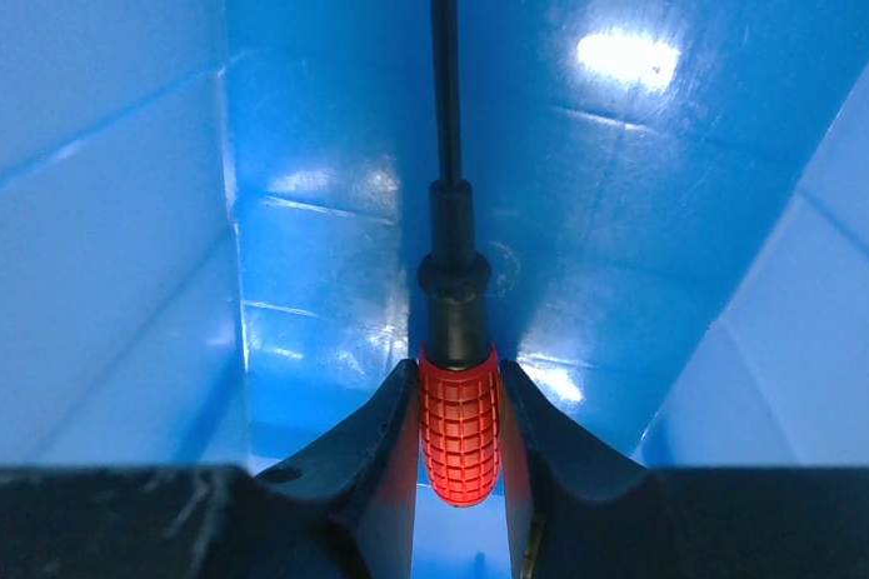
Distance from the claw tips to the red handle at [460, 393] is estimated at 0.016 metres.
